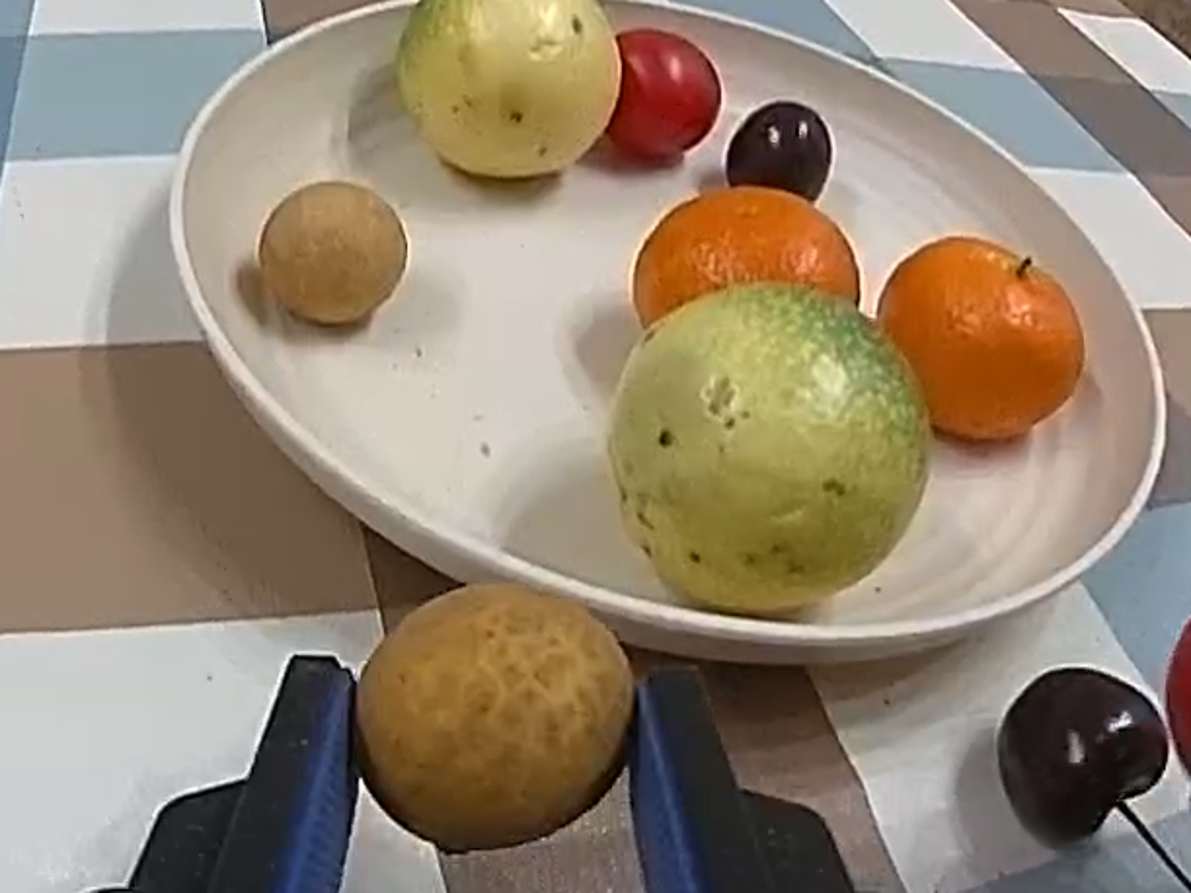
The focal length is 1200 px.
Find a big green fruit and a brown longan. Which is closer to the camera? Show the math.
Big green fruit: pixel (767, 447), depth ≈ 18.8 cm
Brown longan: pixel (494, 739), depth ≈ 12.0 cm
Compare the depths: 12.0 < 18.8
Answer: brown longan
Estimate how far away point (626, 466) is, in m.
0.20
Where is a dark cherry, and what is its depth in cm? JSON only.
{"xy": [1078, 755], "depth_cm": 18.5}
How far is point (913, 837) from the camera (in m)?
0.19
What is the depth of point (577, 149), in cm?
29.6
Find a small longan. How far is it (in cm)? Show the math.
Location: (334, 252)
Endpoints: (312, 330), (349, 182)
Apparent span = √((349 − 312)² + (330 − 182)²) = 153 px
Actual span ≈ 3.2 cm
Depth = focal length × actual span ÷ apparent span = 1200 × 3.2 ÷ 153 = 25.1 cm
